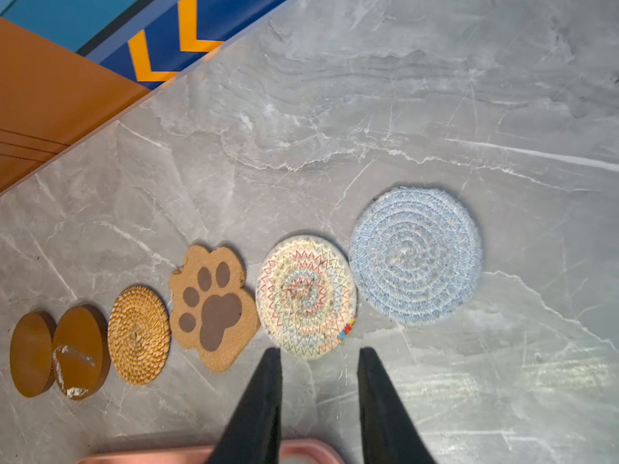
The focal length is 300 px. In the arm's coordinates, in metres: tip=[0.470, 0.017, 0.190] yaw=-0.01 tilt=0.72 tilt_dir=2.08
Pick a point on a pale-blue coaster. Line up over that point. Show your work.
Pale-blue coaster: pixel (416, 248)
Where the gripper would land: (403, 284)
Error right in the image ≈ 0.012 m
Error up in the image ≈ 0.028 m
Image right, in the arm's axes = (cos(yaw), sin(yaw)) = (cos(-0.01), sin(-0.01)) = (1.000, -0.010)
Image up, in the arm's axes = (-sin(yaw), cos(yaw)) = (0.010, 1.000)
Move = error right × image right + error up × image up = 0.012 × (1.000, -0.010) + 0.028 × (0.010, 1.000) = (0.012, 0.028) m
Goal = tip + move = (0.470, 0.017) + (0.012, 0.028) = (0.482, 0.045) m
Distance to move = √(0.012² + 0.028²) = 0.030 m
Lined up to begin with (within 0.02 m)? 0.030 ≥ 0.02, so no
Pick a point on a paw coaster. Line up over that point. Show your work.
Paw coaster: pixel (215, 324)
Where the gripper would land: (403, 284)
Error right in the image ≈ -0.198 m
Error up in the image ≈ -0.048 m
Image right, in the arm's axes = (cos(yaw), sin(yaw)) = (cos(-0.01), sin(-0.01)) = (1.000, -0.010)
Image up, in the arm's axes = (-sin(yaw), cos(yaw)) = (0.010, 1.000)
Move = error right × image right + error up × image up = -0.198 × (1.000, -0.010) + (-0.048) × (0.010, 1.000) = (-0.198, -0.046) m
Goal = tip + move = (0.470, 0.017) + (-0.198, -0.046) = (0.272, -0.029) m
Distance to move = √((-0.198)² + (-0.046)²) = 0.203 m
Lined up to begin with (within 0.02 m)? 0.203 ≥ 0.02, so no
